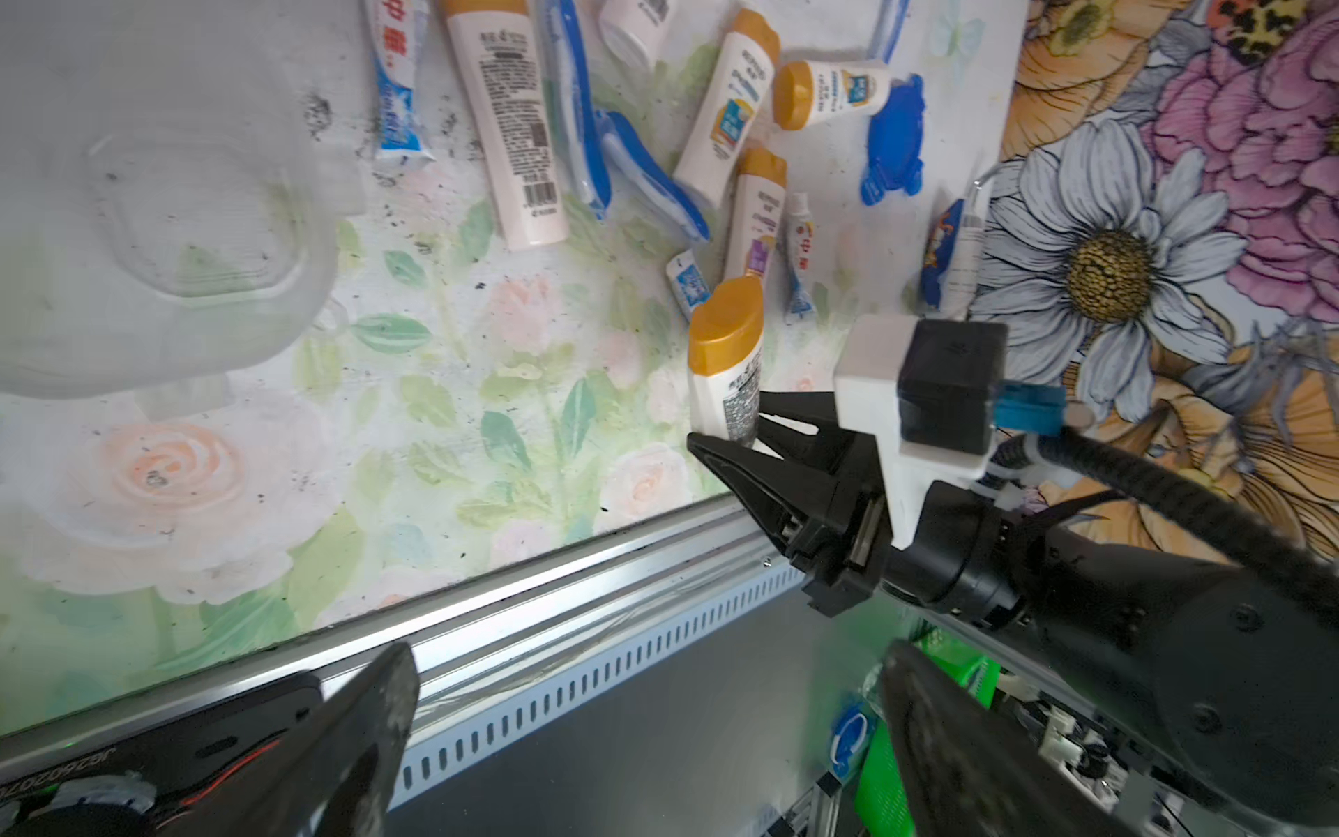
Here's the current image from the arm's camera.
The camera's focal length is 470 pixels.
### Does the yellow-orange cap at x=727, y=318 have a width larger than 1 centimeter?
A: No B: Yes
B: Yes

